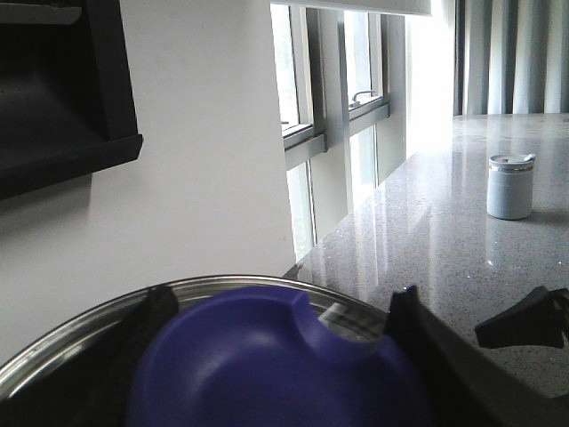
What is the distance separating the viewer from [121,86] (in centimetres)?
37.6

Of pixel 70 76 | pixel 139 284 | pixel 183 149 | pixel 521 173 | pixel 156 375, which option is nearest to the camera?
pixel 156 375

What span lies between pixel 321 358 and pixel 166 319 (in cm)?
3.7

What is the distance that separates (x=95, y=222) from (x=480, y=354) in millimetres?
428

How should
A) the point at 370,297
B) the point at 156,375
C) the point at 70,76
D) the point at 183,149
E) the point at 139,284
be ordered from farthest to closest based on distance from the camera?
the point at 370,297 > the point at 183,149 > the point at 139,284 > the point at 70,76 > the point at 156,375

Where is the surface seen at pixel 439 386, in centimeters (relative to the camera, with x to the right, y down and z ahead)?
(2.9, 3.6, 8.3)

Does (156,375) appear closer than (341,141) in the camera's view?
Yes

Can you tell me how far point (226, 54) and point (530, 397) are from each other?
60.0 centimetres

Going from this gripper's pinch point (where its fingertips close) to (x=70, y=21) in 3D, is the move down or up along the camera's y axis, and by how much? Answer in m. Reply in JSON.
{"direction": "up", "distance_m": 0.165}

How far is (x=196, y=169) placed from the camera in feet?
1.888

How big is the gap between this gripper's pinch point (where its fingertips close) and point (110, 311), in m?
0.081

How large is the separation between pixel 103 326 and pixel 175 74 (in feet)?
1.385

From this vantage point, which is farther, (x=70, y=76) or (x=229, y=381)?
(x=70, y=76)

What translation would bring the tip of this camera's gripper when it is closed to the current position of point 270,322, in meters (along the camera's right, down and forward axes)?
(-0.003, -0.001, -0.007)

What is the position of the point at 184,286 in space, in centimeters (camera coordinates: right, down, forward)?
(-4.1, 3.7, 18.0)

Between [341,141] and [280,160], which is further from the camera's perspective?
[341,141]

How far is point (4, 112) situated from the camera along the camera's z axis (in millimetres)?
327

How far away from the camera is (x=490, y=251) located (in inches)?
32.67

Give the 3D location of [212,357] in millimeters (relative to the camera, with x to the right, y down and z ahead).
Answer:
(-17, 37, 101)

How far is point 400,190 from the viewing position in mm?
1221

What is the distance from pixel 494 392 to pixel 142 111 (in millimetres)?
478

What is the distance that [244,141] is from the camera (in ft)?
2.185

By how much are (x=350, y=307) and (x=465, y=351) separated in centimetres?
10.2

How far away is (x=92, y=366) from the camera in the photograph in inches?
2.88

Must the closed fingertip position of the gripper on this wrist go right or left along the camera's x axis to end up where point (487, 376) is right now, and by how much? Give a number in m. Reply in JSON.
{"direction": "right", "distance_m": 0.035}

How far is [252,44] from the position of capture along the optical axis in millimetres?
668

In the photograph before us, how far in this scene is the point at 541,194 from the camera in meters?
1.091
